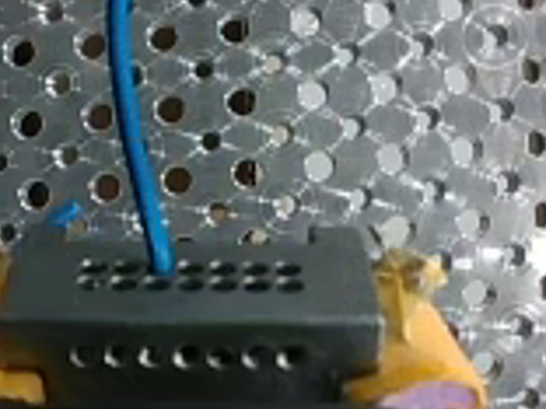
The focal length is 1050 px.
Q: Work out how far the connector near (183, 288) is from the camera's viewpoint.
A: Maybe 118 mm.
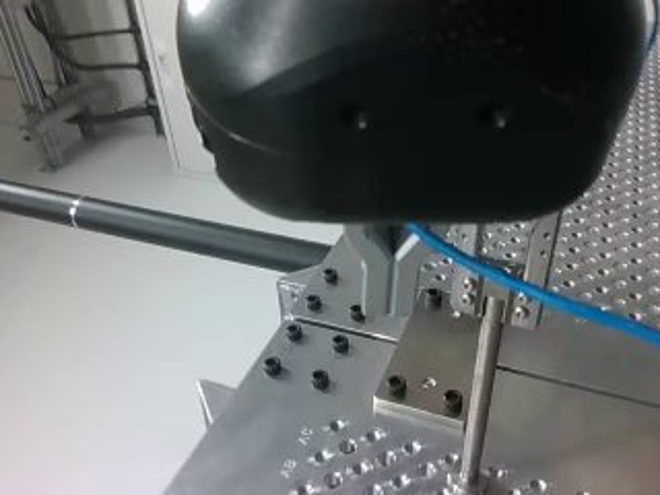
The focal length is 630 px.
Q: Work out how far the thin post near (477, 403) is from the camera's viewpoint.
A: Maybe 255 mm.
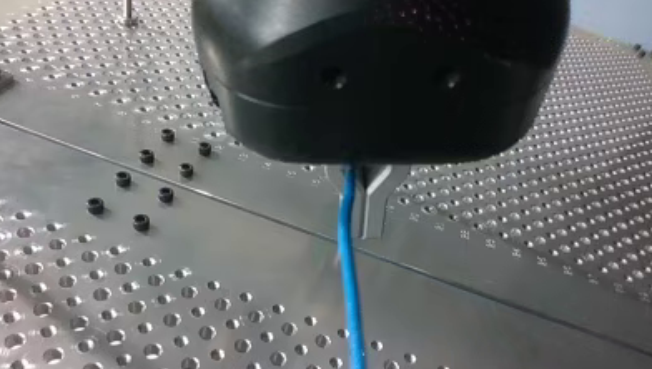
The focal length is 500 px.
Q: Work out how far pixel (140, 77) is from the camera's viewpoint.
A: Maybe 441 mm.
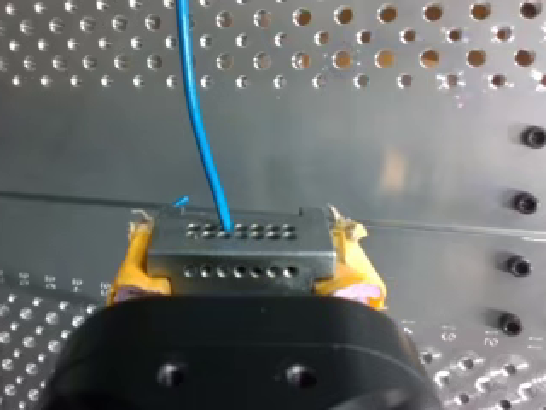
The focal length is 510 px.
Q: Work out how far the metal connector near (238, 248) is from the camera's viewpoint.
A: Maybe 112 mm.
